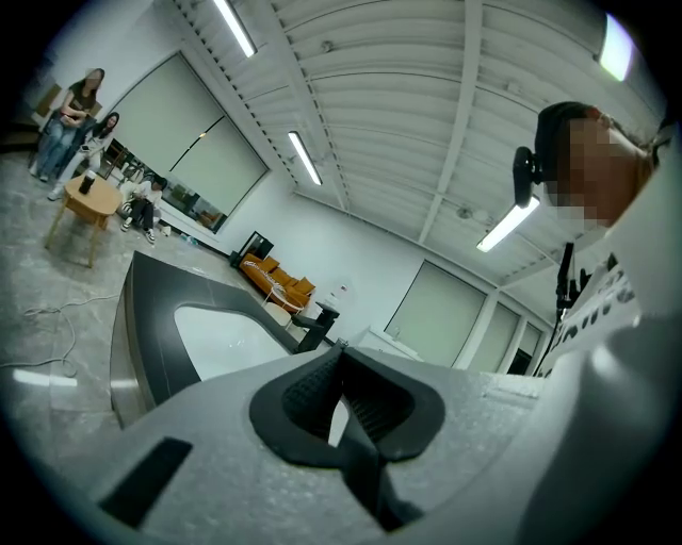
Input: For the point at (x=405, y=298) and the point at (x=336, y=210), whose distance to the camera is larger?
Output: point at (x=336, y=210)
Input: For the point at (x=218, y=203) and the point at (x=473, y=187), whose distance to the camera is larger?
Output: point at (x=218, y=203)
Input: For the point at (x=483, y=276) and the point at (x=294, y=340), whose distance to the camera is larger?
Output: point at (x=483, y=276)
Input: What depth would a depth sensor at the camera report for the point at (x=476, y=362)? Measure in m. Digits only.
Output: 2.39
